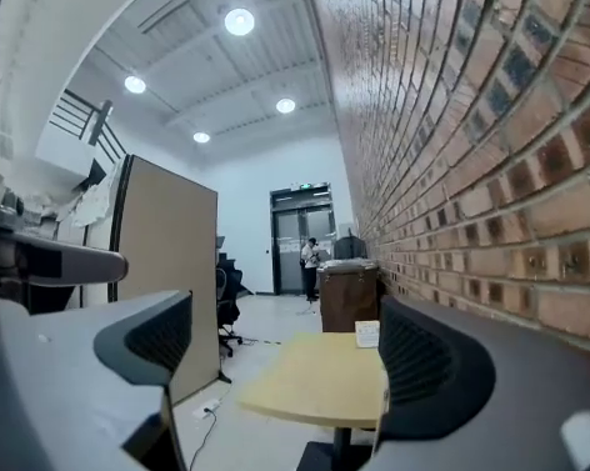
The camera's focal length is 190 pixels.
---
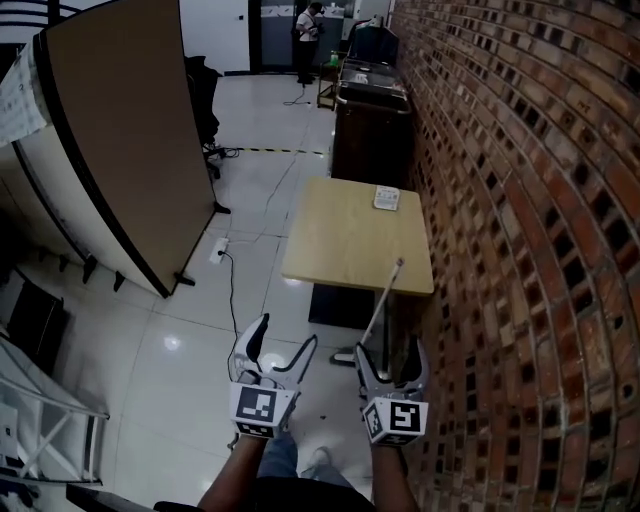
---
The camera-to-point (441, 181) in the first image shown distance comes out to 41.6 cm.
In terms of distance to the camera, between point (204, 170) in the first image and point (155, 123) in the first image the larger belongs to point (204, 170) in the first image.
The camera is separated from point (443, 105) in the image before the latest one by 30.0 cm.
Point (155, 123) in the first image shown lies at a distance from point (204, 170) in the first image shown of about 247.9 cm.
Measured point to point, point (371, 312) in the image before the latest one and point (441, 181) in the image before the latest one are 101.3 cm apart.
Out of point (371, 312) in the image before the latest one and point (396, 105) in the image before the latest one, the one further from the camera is point (371, 312) in the image before the latest one.
